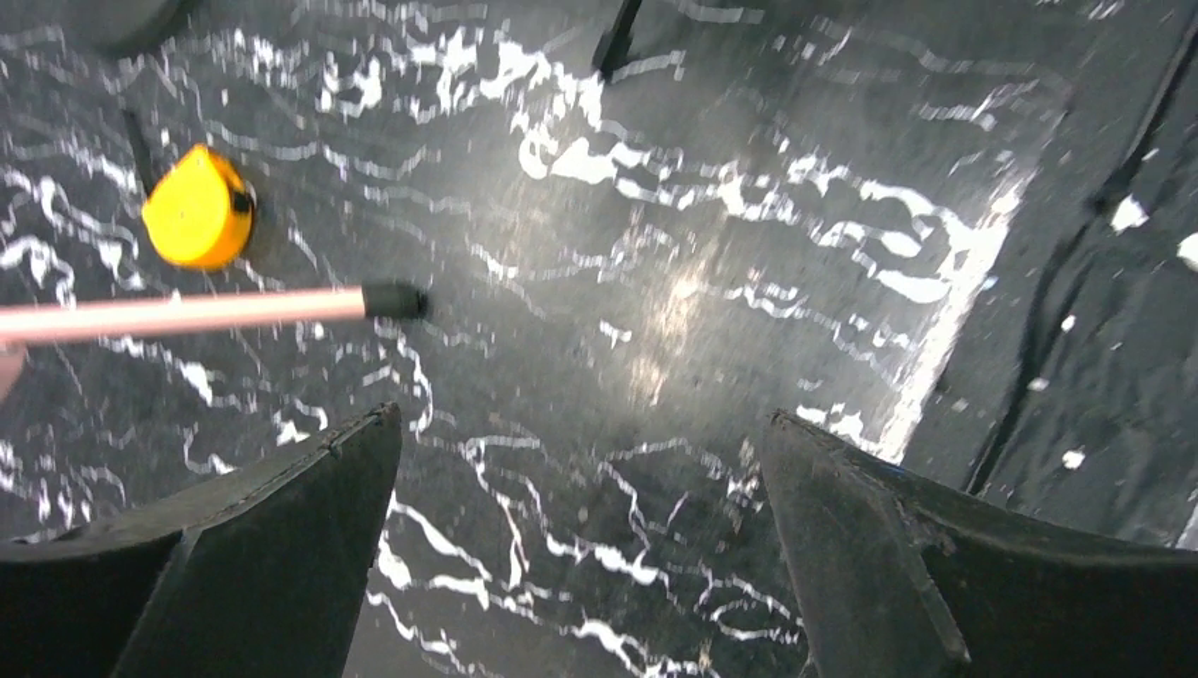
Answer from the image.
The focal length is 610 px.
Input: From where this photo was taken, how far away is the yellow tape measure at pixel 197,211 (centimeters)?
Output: Estimated at 33.5 cm.
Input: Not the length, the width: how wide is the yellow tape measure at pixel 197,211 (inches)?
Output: About 2.4 in across.
